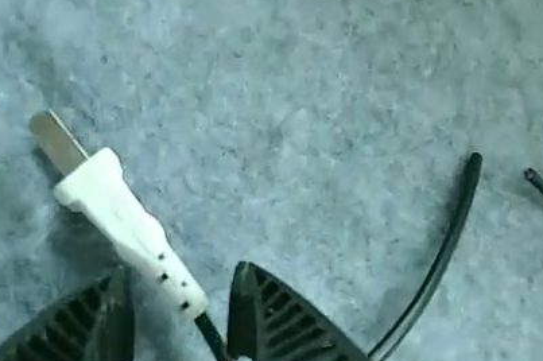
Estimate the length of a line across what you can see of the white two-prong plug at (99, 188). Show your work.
Real span ≈ 5.0 cm
Edges: (31, 125), (192, 275)
Span in the image = √((192 - 31)² + (275 - 125)²) = 220 px
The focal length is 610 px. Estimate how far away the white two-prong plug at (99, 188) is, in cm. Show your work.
Distance = focal length · real span / span in the image = 610 · 5.0 / 220 = 13.9 cm
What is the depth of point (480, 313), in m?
0.171
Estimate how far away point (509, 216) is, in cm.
18.4
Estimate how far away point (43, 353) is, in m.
0.100
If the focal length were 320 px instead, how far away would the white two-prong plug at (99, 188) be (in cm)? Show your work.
Distance = focal length · real span / span in the image = 320 · 5.0 / 220 = 7.3 cm
